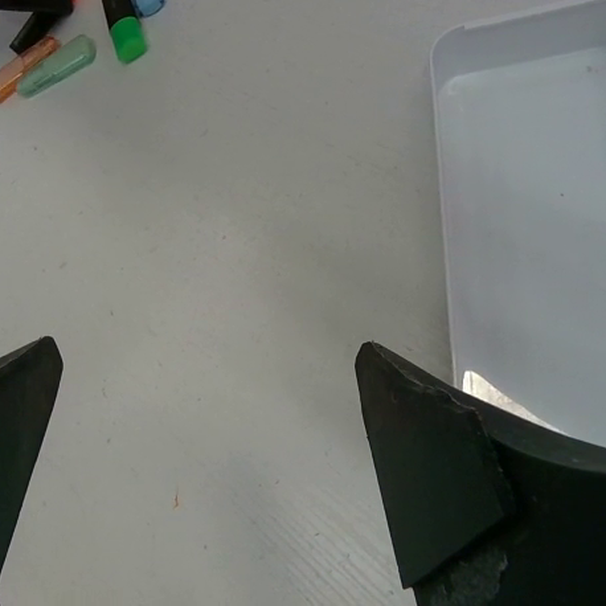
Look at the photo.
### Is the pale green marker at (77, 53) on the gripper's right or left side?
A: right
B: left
B

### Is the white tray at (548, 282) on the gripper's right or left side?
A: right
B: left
A

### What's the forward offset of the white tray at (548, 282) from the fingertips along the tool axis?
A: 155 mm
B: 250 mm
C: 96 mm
C

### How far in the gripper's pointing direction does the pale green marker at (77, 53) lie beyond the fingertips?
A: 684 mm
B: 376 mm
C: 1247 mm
B

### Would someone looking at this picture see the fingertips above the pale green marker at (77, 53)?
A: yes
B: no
B

